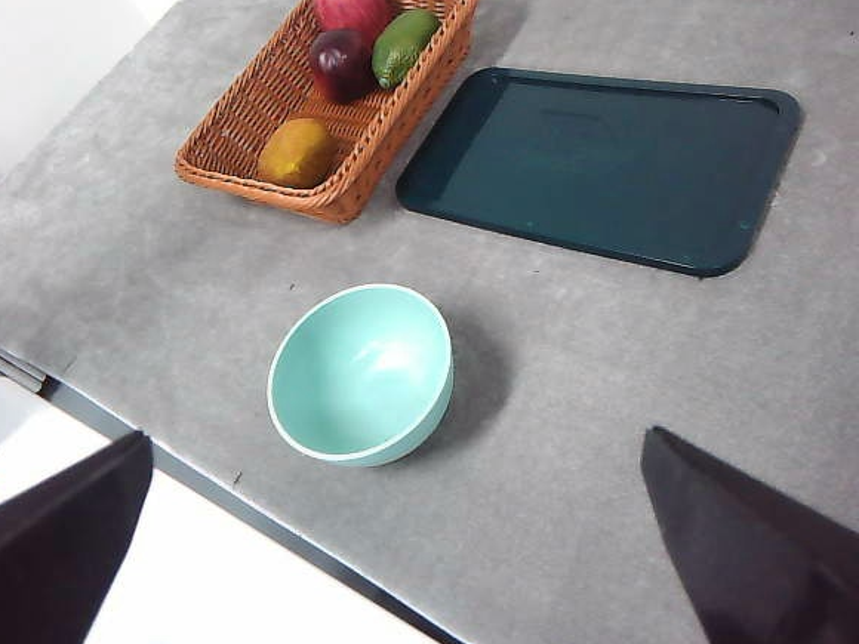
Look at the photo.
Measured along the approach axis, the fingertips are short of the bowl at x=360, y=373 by 30.1 cm.
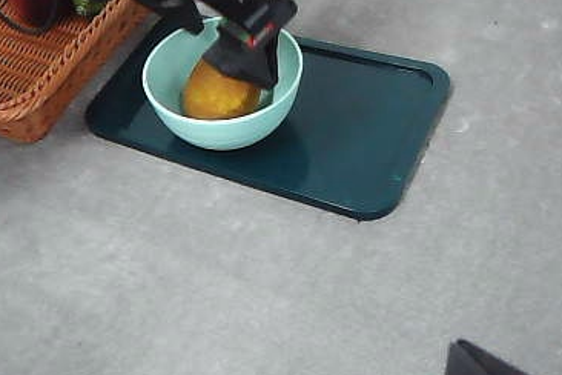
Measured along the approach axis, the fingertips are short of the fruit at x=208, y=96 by 40.4 cm.
